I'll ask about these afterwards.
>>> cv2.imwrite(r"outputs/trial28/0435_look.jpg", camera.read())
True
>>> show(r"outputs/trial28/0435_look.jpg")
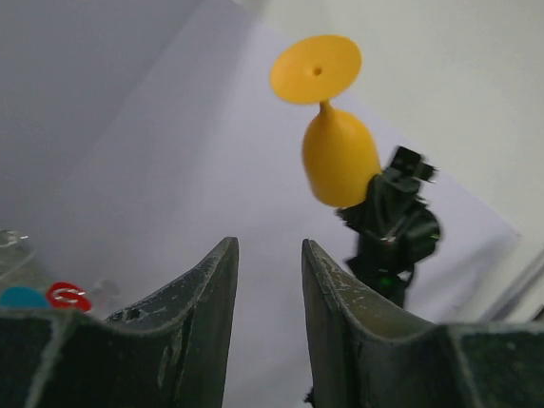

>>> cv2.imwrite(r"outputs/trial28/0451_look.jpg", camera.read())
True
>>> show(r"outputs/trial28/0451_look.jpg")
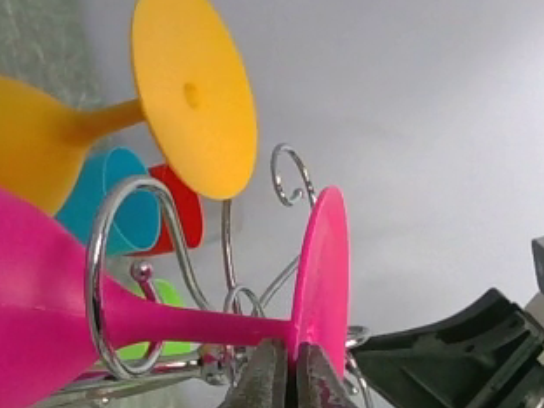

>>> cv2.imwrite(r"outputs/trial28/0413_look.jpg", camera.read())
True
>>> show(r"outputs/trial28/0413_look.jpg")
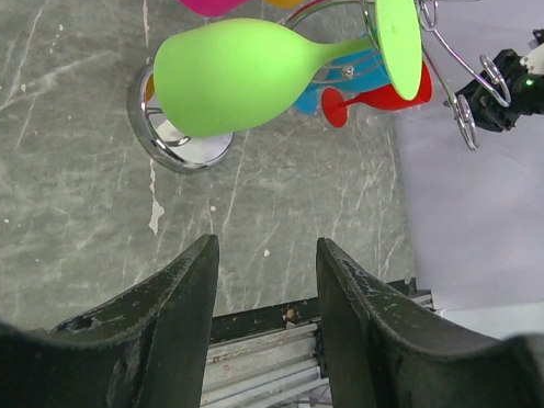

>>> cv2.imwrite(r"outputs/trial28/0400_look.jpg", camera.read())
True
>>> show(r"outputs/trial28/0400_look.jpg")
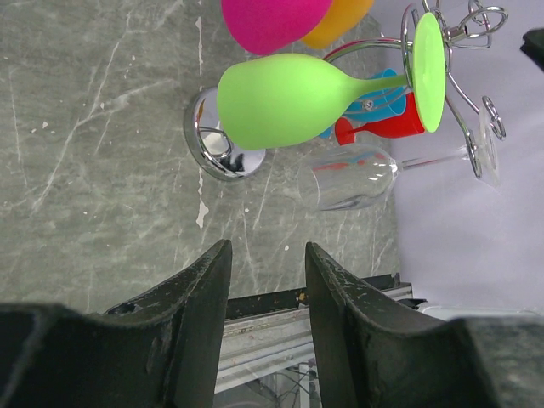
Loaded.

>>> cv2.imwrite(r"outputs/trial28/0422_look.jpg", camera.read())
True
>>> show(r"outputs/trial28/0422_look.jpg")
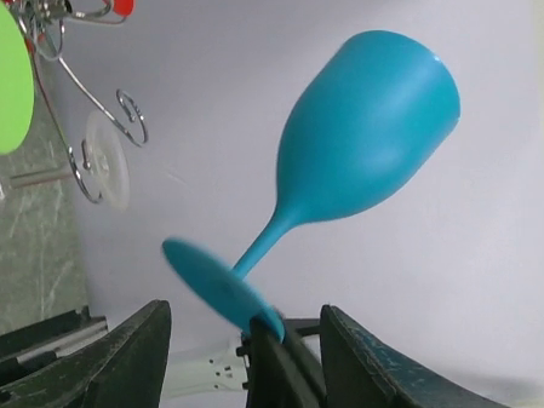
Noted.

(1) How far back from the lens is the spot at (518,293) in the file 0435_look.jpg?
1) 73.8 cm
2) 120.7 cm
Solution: 1)
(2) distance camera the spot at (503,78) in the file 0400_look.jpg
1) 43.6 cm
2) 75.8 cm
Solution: 2)
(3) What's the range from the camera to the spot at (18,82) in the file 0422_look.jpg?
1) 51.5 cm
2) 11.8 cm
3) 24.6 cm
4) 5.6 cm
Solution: 3)
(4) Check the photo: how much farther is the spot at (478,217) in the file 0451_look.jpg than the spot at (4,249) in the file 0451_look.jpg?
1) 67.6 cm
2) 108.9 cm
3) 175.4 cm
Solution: 1)
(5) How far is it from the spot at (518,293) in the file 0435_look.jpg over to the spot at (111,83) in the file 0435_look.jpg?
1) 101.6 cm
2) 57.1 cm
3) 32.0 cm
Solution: 1)
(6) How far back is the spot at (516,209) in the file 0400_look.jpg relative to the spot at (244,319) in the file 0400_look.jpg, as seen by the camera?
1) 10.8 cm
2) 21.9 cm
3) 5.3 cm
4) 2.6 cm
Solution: 2)
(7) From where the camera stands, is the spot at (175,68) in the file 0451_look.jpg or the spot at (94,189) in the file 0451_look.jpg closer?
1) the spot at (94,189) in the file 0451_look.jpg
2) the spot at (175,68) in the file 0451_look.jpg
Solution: 2)
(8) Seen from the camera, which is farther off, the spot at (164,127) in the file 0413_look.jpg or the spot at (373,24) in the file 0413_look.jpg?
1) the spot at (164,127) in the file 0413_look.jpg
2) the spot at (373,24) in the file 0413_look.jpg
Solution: 1)
